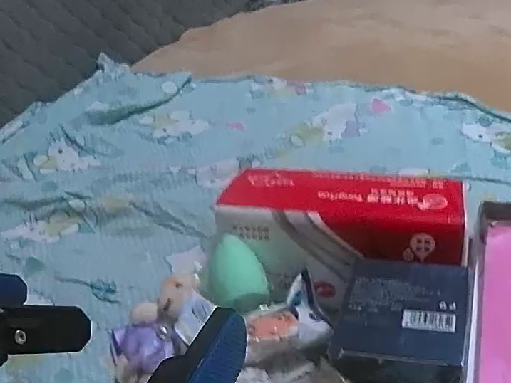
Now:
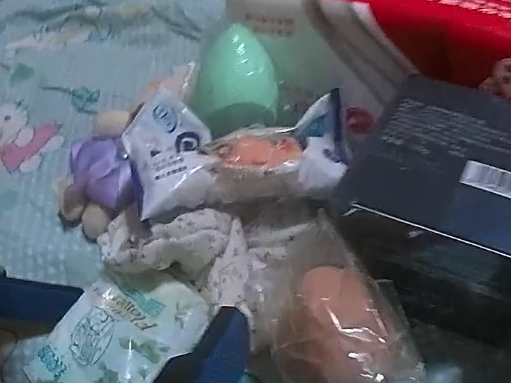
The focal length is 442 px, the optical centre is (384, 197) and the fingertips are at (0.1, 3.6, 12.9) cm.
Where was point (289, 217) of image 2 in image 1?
[292, 362]
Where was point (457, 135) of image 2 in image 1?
[393, 296]
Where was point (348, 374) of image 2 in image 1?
out of view
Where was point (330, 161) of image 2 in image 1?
[315, 321]
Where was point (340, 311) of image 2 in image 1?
out of view
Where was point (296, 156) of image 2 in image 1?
[294, 324]
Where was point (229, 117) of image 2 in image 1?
[240, 304]
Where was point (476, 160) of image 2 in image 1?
[408, 309]
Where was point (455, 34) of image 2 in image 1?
[380, 225]
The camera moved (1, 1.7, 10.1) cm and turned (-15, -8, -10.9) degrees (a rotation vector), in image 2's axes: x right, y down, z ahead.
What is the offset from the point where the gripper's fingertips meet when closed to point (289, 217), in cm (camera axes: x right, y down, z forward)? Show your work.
In image 1: (292, 362)
Lens distortion: too large to triangulate
Depth by eye ≈ 18.9 cm
Right of the camera = (x - centre x) · depth / focal length = (289 - 384) · 18.9 / 442 = -4.1 cm
Down from the camera = (y - centre y) · depth / focal length = (217 - 197) · 18.9 / 442 = 0.9 cm
From the fingertips = (right, down, depth) - fingertips = (-4.1, 0.9, 18.9) - (0.1, 3.6, 12.9) = (-4.2, -2.7, 6.0) cm
If I closed now, would that point be between the fingertips? no
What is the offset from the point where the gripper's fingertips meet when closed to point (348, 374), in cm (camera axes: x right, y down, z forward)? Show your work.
In image 1: out of view, so can't triangulate
Depth by eye ≈ 12.0 cm
Right of the camera ≈ -1.0 cm
Down from the camera ≈ 5.1 cm
From the fingertips = (right, down, depth) - fingertips = (-1.0, 5.1, 12.0) - (0.1, 3.6, 12.9) = (-1.1, 1.5, -0.9) cm
If I closed now, would that point be between the fingertips? maybe
